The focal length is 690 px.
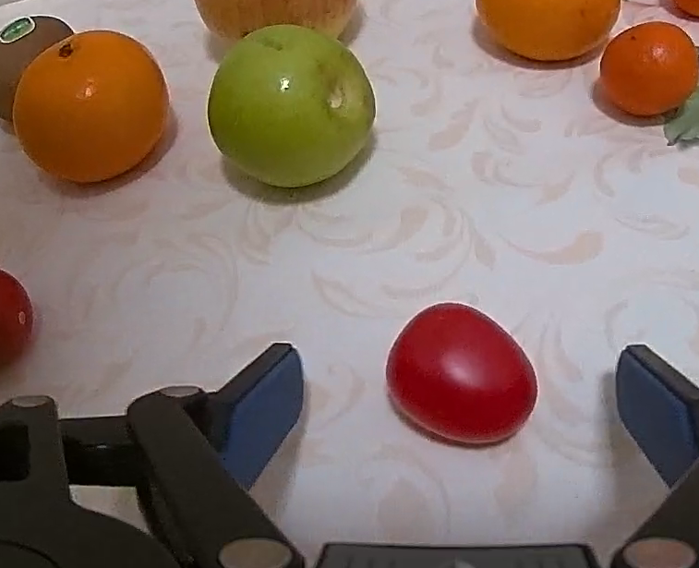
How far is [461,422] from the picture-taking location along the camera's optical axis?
15.3cm

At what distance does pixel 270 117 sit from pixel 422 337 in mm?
85

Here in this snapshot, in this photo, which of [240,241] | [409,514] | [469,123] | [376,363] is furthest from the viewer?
[469,123]

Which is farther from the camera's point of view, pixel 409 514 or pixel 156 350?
pixel 156 350

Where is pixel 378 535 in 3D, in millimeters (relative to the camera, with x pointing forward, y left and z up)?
(153, -5, -58)

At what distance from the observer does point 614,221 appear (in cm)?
19.8

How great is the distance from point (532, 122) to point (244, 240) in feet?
0.357

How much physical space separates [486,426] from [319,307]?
0.210 ft

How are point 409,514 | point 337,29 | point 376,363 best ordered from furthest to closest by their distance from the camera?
point 337,29, point 376,363, point 409,514

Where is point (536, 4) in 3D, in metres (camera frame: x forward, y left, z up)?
(0.235, -0.068, 0.104)

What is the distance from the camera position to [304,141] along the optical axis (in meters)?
0.204

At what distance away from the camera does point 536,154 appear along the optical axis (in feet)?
0.731

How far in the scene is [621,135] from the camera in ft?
0.732

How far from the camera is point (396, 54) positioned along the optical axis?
27.5 cm

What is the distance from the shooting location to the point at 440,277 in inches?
7.73

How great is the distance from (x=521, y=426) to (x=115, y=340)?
11.9 cm

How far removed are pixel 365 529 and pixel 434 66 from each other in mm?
185

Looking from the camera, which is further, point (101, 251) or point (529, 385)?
point (101, 251)

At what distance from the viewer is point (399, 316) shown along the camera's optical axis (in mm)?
191

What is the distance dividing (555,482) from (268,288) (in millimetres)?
99

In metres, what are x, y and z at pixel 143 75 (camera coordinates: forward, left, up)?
(0.230, 0.075, 0.072)

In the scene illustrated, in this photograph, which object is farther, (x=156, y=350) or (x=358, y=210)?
(x=358, y=210)

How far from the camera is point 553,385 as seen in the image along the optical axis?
0.168m
